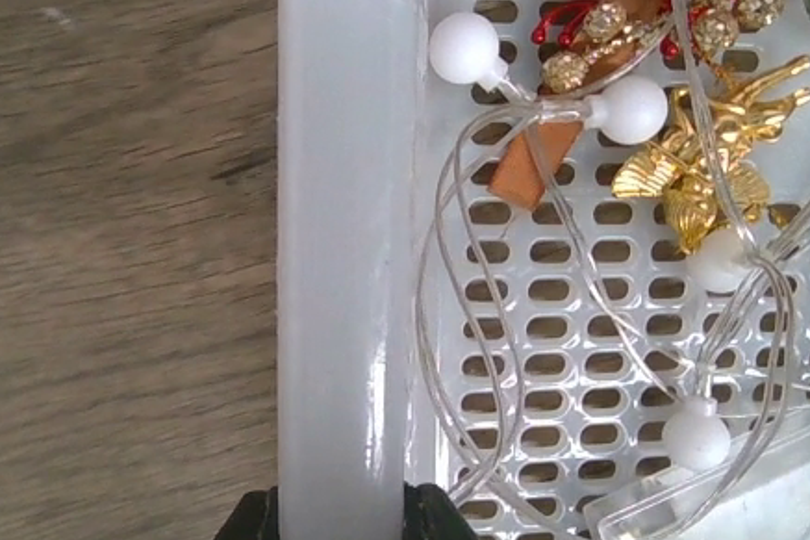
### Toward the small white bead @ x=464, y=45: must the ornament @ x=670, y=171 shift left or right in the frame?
left

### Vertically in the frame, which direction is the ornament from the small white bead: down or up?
down

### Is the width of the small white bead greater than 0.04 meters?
no

